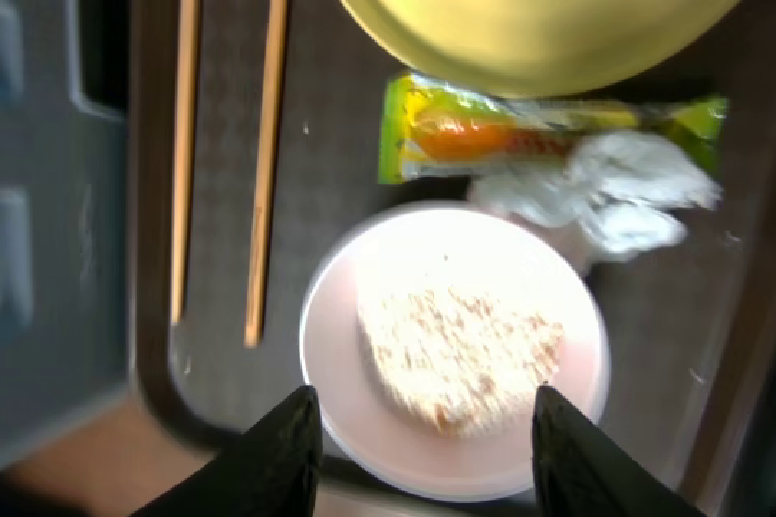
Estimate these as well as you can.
Seen from the gripper's frame, the fingertips reach the white bowl seen at (446,468) by moving 1.1 cm right, 9.8 cm down and 7.5 cm forward.
